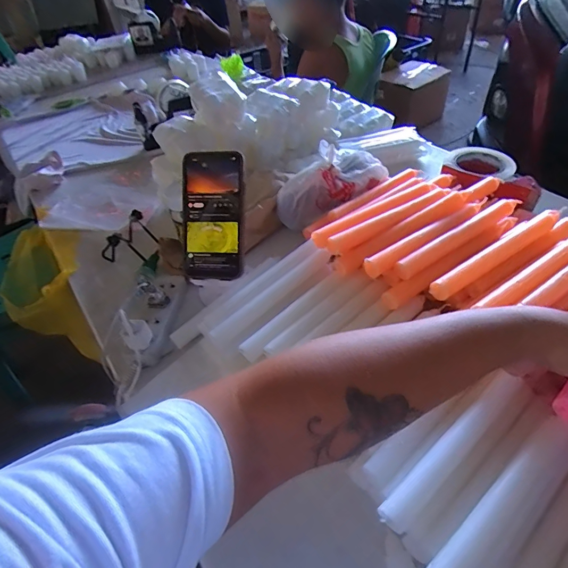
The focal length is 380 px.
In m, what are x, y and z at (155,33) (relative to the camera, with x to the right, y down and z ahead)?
(-0.608, -1.180, 1.802)

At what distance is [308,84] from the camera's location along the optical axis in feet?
2.56

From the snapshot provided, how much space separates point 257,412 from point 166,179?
61.3cm

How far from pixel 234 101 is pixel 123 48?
4.526 ft

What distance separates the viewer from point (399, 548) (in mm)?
325

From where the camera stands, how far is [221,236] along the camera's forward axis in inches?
19.42

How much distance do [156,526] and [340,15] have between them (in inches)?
61.13

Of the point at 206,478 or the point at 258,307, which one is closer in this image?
the point at 206,478

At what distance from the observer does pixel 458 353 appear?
266 millimetres

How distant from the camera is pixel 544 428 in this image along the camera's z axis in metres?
0.33

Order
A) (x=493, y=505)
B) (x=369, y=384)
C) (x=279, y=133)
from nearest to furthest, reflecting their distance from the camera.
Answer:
(x=369, y=384) → (x=493, y=505) → (x=279, y=133)

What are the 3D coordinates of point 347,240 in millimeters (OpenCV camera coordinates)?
(81, -55, 489)

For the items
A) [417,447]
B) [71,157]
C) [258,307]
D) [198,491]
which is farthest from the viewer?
[71,157]

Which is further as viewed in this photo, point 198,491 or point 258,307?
point 258,307

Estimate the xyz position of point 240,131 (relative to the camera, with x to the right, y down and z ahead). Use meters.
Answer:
(-0.079, -0.275, 0.687)

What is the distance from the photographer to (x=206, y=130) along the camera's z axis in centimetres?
66.7

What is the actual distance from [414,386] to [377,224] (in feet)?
0.94

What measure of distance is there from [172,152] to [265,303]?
39.2 cm

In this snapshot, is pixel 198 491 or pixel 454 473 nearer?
pixel 198 491

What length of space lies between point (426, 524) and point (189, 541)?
0.658 feet

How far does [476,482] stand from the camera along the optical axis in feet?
1.07

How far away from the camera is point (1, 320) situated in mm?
976

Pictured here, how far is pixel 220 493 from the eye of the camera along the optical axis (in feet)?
0.69
